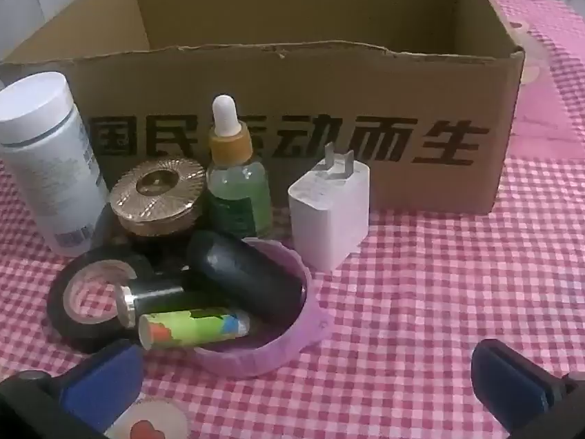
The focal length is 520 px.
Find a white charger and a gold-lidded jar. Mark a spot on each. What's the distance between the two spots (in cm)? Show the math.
White charger: at (328, 212), depth ≈ 25.2 cm
Gold-lidded jar: at (159, 192), depth ≈ 27.3 cm
Difference across the image ≈ 9.1 cm
Depth difference = 27.3 − 25.2 = 2.1 cm
Distance = √(difference across the image² + depth difference²) = √(9.1² + 2.1²) = 9.3 cm
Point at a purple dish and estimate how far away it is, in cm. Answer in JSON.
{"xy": [270, 336], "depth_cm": 23.8}
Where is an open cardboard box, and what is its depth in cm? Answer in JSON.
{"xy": [286, 111], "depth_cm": 26.7}
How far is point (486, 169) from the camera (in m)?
0.28
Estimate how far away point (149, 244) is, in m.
0.28
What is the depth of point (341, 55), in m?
0.24
